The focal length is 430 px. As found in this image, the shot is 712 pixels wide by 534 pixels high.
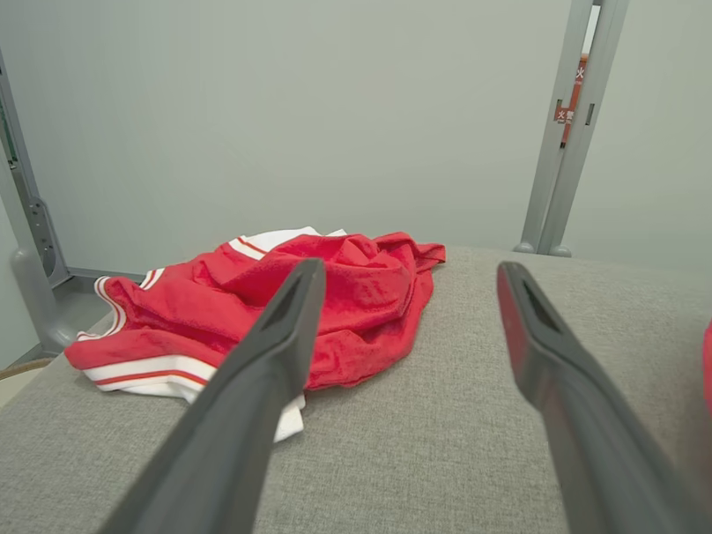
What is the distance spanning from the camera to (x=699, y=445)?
239 mm

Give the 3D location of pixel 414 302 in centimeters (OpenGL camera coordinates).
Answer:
(4.7, -2.8, -33.8)

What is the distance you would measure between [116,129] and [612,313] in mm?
848

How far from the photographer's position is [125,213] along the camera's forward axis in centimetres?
88.8

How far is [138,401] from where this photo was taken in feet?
0.94

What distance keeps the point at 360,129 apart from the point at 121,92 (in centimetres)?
42.8

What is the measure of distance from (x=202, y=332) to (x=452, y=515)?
0.658 ft

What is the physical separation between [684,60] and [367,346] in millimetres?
682

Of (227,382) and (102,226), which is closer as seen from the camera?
(227,382)

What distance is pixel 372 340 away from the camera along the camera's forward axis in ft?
0.99

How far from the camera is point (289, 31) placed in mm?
674

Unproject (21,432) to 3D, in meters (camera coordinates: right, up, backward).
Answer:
(-0.203, -0.100, -0.274)

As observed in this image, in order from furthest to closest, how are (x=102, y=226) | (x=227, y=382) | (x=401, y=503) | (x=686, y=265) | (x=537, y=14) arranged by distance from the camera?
1. (x=102, y=226)
2. (x=686, y=265)
3. (x=537, y=14)
4. (x=401, y=503)
5. (x=227, y=382)

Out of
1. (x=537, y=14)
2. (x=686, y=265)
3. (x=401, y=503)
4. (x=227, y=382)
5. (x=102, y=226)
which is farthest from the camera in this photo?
(x=102, y=226)

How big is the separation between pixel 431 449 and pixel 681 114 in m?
0.70

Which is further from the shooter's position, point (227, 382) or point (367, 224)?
point (367, 224)

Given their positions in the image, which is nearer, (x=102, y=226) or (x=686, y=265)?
(x=686, y=265)

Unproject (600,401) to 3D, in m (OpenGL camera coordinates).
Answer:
(0.037, -0.021, -0.063)

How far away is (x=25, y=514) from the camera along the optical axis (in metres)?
0.23

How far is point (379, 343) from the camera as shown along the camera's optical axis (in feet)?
0.96

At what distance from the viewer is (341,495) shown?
0.741ft

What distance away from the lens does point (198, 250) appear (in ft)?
2.95

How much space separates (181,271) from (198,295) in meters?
0.08
